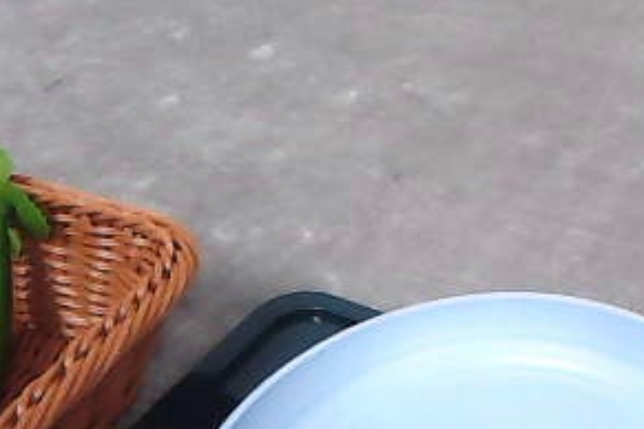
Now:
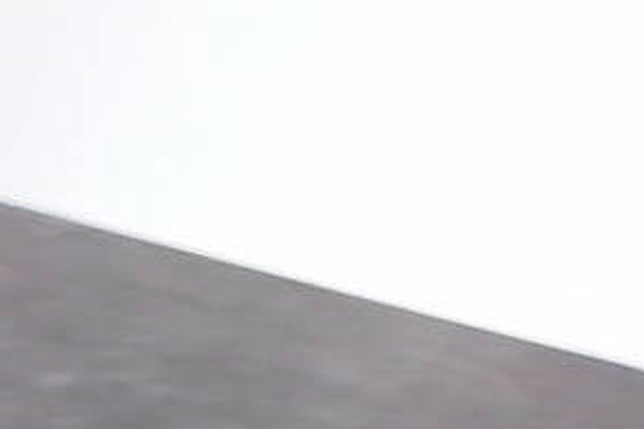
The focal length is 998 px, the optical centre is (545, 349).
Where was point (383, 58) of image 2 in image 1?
out of view
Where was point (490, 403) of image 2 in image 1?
out of view
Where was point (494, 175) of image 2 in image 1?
out of view
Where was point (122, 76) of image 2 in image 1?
out of view
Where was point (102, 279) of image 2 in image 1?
out of view
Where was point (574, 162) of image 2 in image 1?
out of view
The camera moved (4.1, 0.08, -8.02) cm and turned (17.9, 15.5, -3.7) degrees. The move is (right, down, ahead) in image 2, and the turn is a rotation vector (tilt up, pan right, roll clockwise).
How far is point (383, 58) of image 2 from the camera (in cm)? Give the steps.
In image 1: out of view, so can't triangulate
Estimated depth ~ 71.5 cm
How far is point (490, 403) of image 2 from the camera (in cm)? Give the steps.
In image 1: out of view, so can't triangulate
Estimated depth ~ 68.0 cm
